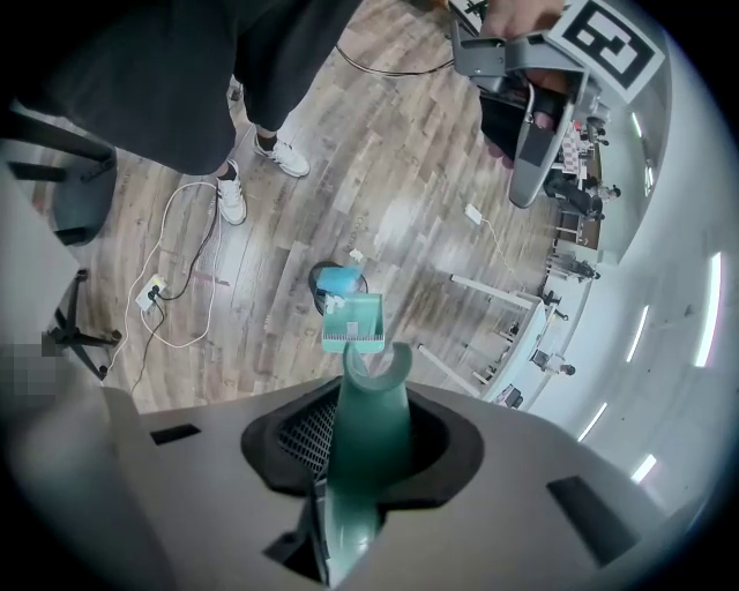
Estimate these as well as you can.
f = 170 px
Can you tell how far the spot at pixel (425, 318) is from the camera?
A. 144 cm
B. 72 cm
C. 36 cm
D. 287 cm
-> A. 144 cm
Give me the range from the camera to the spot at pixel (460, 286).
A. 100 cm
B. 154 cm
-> B. 154 cm
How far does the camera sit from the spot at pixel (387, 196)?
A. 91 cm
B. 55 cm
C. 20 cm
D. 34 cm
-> A. 91 cm
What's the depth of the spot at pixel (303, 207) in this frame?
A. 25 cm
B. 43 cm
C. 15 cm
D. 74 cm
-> D. 74 cm
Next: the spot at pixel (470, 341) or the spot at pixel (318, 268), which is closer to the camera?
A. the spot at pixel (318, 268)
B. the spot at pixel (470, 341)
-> A. the spot at pixel (318, 268)
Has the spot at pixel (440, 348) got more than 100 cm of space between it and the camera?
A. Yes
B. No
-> A. Yes
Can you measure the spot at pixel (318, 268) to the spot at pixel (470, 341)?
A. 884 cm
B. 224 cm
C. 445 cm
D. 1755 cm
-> B. 224 cm
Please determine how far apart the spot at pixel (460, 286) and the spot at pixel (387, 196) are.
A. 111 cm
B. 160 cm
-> A. 111 cm
